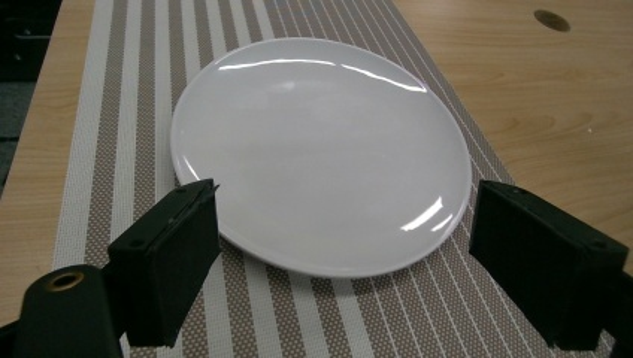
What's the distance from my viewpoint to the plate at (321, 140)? 23.5 centimeters
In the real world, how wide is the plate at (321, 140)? 19.2 centimeters
